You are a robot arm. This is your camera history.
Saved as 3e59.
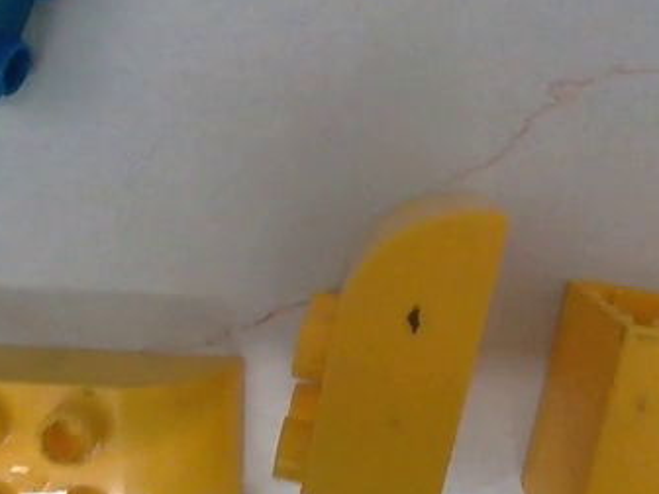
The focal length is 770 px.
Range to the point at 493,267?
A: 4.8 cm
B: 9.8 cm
B: 9.8 cm
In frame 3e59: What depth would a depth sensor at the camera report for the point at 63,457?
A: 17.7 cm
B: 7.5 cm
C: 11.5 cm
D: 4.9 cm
C: 11.5 cm
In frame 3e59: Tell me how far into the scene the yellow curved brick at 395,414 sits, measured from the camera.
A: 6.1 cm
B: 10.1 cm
B: 10.1 cm
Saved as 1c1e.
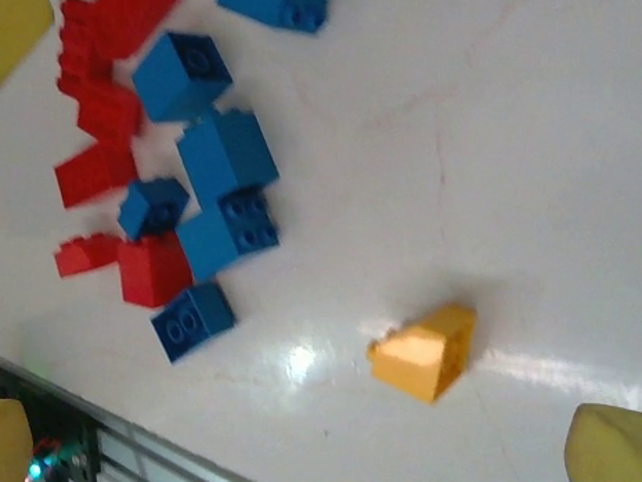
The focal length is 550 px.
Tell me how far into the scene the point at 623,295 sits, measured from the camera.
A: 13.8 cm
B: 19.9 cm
B: 19.9 cm
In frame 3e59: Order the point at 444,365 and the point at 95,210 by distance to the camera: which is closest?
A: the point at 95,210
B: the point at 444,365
B: the point at 444,365
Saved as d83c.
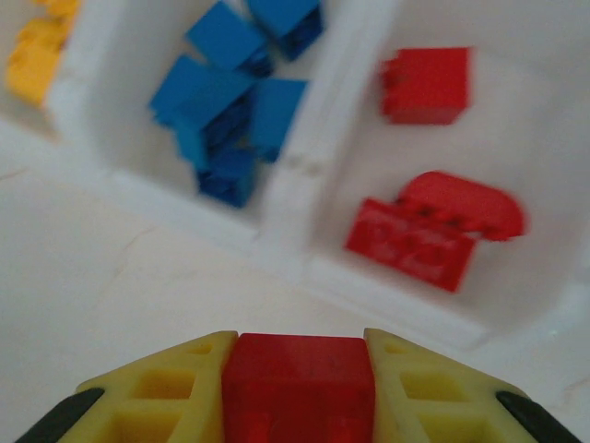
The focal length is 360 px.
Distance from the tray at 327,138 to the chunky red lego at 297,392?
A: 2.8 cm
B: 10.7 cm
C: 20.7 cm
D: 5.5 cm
B: 10.7 cm
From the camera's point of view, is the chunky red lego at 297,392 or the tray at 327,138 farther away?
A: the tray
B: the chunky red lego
A: the tray
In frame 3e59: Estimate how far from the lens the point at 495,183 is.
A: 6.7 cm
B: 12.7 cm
B: 12.7 cm
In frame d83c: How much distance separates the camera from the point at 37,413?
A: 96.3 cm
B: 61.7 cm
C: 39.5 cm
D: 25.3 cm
D: 25.3 cm
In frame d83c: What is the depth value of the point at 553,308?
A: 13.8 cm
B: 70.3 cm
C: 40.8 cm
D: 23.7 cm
A: 13.8 cm
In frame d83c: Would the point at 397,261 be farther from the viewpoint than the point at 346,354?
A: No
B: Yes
B: Yes
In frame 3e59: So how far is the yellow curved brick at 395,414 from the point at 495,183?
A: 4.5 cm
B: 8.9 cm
A: 4.5 cm
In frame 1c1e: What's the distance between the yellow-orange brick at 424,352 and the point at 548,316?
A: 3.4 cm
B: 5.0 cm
B: 5.0 cm
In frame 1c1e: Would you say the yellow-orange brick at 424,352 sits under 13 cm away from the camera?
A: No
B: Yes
A: No
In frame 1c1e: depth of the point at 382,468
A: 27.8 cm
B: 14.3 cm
A: 27.8 cm
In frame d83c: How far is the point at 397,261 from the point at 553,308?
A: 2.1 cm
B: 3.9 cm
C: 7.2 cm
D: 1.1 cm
C: 7.2 cm
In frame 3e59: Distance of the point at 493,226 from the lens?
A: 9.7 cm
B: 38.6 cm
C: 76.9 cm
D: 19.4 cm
A: 9.7 cm
